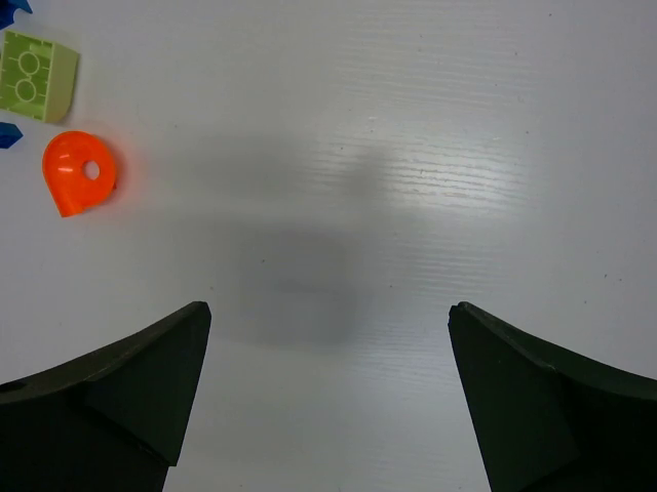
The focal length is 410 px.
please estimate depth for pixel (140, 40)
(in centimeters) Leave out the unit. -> 25.0
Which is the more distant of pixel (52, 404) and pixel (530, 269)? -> pixel (530, 269)
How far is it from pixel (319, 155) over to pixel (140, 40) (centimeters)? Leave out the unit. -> 13.3
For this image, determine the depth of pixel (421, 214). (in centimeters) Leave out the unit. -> 25.5
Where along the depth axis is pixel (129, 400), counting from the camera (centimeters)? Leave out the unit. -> 9.0
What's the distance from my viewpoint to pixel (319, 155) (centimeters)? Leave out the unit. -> 25.4
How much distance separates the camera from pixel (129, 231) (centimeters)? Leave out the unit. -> 27.2
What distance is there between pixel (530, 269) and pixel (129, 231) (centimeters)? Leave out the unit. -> 26.5
